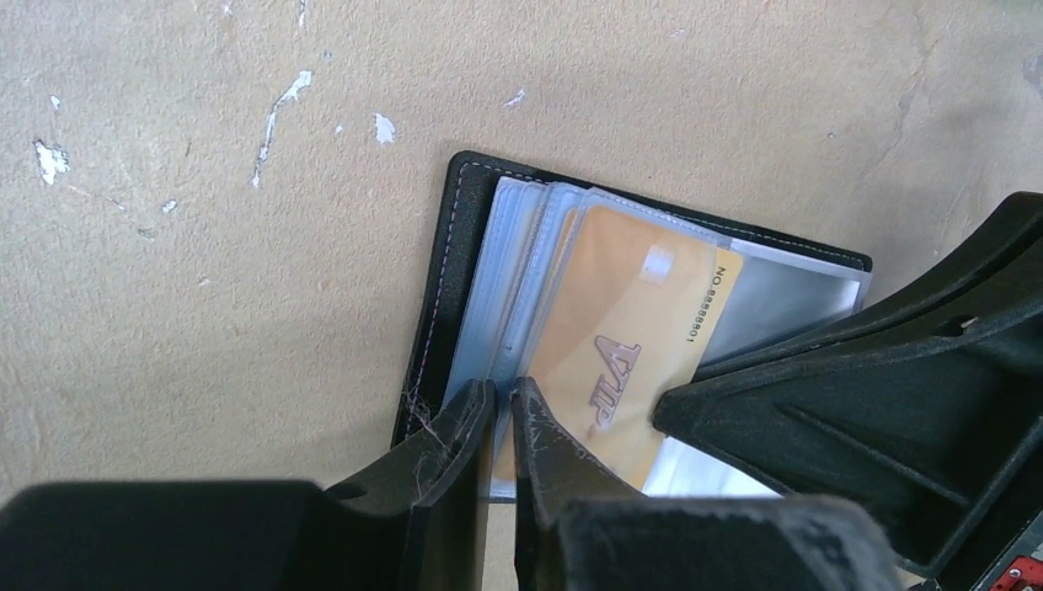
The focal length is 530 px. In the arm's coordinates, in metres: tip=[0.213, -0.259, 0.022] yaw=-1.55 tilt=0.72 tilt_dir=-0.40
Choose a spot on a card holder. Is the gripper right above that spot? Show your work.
Card holder: pixel (476, 169)
Where the gripper would land: (489, 375)
Offset right in the image ≈ -0.005 m
Offset up in the image ≈ 0.060 m
Image right, in the arm's axes = (cos(yaw), sin(yaw)) = (cos(-1.55), sin(-1.55)) = (0.021, -1.000)
Image up, in the arm's axes = (-sin(yaw), cos(yaw)) = (1.000, 0.021)
Move = offset right × image right + offset up × image up = -0.005 × (0.021, -1.000) + 0.060 × (1.000, 0.021) = (0.060, 0.006) m
Goal = tip + move = (0.213, -0.259) + (0.060, 0.006) = (0.273, -0.253) m
Length of the move = √(0.060² + 0.006²) = 0.060 m
Lined up (within 0.02 m)? 0.060 ≥ 0.02, so no
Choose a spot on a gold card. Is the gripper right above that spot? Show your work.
Gold card: pixel (646, 283)
Where the gripper would land: (489, 375)
Offset right in the image ≈ 0.044 m
Offset up in the image ≈ 0.028 m
Image right, in the arm's axes = (cos(yaw), sin(yaw)) = (cos(-1.55), sin(-1.55)) = (0.021, -1.000)
Image up, in the arm's axes = (-sin(yaw), cos(yaw)) = (1.000, 0.021)
Move = offset right × image right + offset up × image up = 0.044 × (0.021, -1.000) + 0.028 × (1.000, 0.021) = (0.029, -0.043) m
Goal = tip + move = (0.213, -0.259) + (0.029, -0.043) = (0.242, -0.302) m
Length of the move = √(0.029² + (-0.043)²) = 0.052 m
Lined up (within 0.02 m)? 0.052 ≥ 0.02, so no
